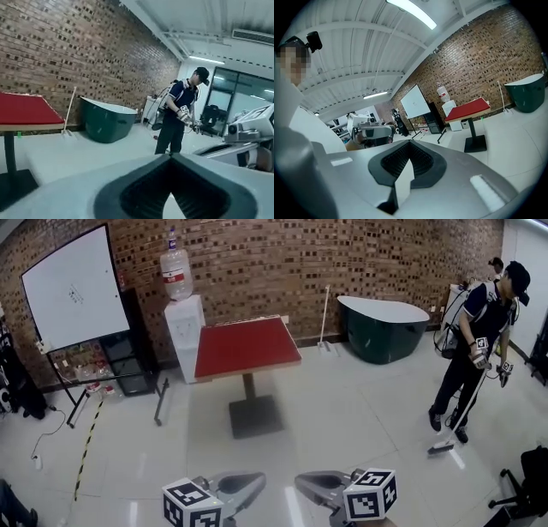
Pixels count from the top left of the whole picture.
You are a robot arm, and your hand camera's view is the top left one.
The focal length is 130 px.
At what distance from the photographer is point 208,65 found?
4355mm

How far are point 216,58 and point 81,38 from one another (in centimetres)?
440.8

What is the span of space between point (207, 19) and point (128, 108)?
2757 millimetres

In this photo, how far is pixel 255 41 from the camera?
1674mm

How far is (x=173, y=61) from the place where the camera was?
4.623 m

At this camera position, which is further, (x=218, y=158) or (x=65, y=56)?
(x=65, y=56)

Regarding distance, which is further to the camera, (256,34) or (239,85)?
(239,85)

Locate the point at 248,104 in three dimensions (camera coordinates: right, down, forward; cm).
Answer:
(405.1, -6.6, 382.8)

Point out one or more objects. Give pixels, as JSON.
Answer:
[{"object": "cloth", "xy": [12, 108]}]

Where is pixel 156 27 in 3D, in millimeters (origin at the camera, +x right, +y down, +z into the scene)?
(454, -2202, 3185)

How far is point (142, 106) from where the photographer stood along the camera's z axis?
392.4 centimetres

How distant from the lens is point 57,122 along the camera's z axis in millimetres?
830

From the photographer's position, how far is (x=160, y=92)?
14.862 feet

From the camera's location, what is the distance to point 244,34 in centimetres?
179.7

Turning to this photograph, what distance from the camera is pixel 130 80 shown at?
315.7cm

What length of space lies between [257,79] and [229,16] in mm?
3265

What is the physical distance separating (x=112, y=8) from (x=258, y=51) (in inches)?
157.83

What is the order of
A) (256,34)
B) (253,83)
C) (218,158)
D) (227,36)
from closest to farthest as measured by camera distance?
(218,158)
(256,34)
(227,36)
(253,83)
